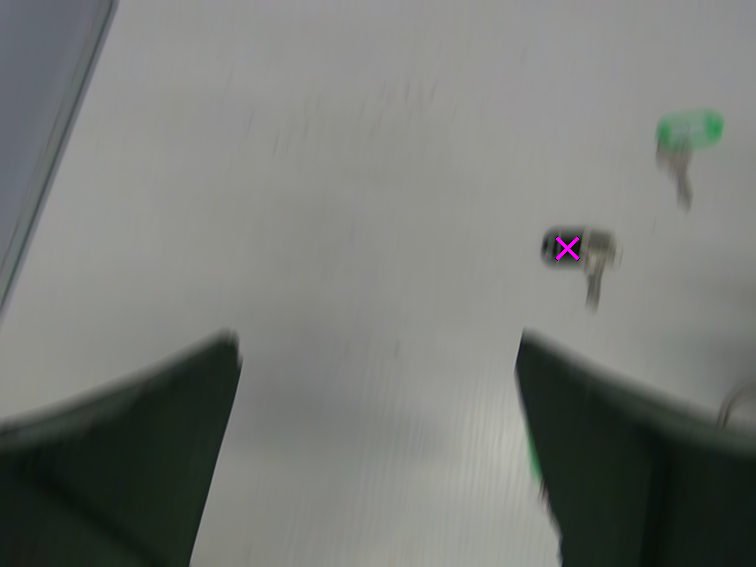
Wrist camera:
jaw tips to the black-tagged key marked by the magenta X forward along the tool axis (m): 0.16
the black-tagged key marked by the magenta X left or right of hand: right
